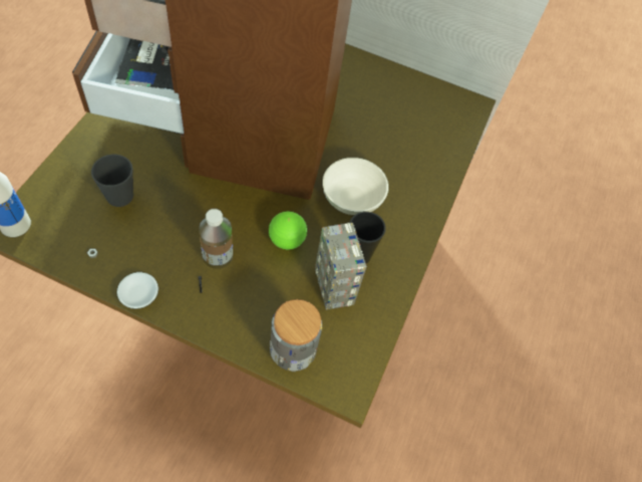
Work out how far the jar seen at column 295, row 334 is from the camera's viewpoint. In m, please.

1.1 meters.

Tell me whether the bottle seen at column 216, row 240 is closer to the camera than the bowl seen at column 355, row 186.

Yes.

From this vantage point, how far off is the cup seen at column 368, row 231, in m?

1.3 meters.

